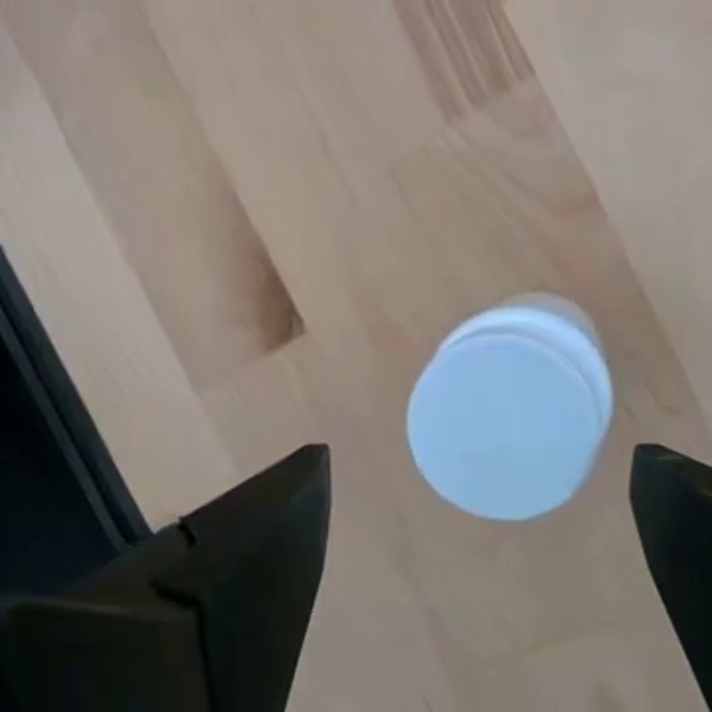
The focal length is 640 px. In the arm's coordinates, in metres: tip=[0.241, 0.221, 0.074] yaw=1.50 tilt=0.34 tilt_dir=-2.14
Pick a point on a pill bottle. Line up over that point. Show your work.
Pill bottle: pixel (511, 408)
Where the gripper would land: (485, 455)
Gap right in the picture ≈ 0.004 m
Gap up in the picture ≈ 0.009 m
Picture right, in the arm's axes = (cos(yaw), sin(yaw)) = (cos(1.50), sin(1.50)) = (0.071, 0.997)
Picture up, in the arm's axes = (-sin(yaw), cos(yaw)) = (-0.997, 0.071)
Move = gap right × picture right + gap up × picture up = 0.004 × (0.071, 0.997) + 0.009 × (-0.997, 0.071) = (-0.009, 0.005) m
New position = tip + move = (0.241, 0.221) + (-0.009, 0.005) = (0.232, 0.226) m
Distance to move = √((-0.009)² + 0.005²) = 0.010 m
Already lined up (within 0.02 m)? 0.010 < 0.02, so yes
